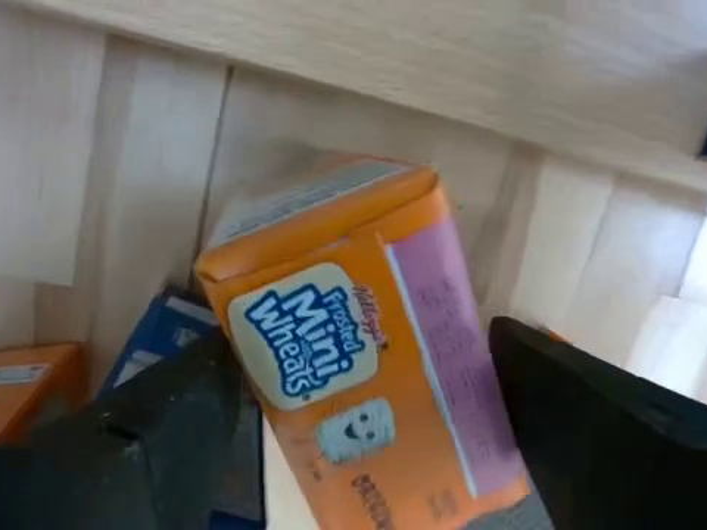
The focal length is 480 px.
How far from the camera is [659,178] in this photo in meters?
0.18

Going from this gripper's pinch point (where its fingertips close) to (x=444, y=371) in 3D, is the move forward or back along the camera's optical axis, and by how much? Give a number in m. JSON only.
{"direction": "back", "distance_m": 0.021}

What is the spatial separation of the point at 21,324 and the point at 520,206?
0.21 metres

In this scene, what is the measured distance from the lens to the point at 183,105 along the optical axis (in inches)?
7.10

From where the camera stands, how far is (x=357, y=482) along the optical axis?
9.2cm

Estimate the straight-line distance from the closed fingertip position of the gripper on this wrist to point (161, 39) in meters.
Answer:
0.11

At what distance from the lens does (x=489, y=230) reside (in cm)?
21.7

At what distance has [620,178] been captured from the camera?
225mm

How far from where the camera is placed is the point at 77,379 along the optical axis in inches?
7.32

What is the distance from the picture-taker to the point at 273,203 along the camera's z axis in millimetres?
101

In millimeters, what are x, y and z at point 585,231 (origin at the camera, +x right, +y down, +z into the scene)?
(107, -15, 227)

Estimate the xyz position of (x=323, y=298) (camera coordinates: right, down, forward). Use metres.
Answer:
(-0.005, 0.005, 0.081)

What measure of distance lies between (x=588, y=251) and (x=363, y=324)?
0.600 ft

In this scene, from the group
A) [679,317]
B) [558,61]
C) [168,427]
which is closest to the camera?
[168,427]

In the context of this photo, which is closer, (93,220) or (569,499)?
(569,499)

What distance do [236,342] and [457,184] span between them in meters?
0.15

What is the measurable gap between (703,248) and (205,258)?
255 millimetres

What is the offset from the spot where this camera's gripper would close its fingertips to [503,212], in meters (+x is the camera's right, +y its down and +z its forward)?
(0.059, -0.041, 0.107)

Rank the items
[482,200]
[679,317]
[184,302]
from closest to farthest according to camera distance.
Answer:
[184,302]
[482,200]
[679,317]

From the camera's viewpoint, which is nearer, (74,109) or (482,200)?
(74,109)

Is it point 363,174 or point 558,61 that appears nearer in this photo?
point 363,174

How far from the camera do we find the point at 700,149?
6.99 inches

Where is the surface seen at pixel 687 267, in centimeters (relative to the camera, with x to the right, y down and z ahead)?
(16.4, 0.1, 24.4)

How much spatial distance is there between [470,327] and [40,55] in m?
0.18

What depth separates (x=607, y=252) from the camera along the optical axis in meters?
0.23

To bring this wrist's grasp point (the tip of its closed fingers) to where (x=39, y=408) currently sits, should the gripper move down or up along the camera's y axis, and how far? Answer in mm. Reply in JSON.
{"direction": "down", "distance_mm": 29}

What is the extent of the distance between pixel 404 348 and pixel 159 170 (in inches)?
5.45
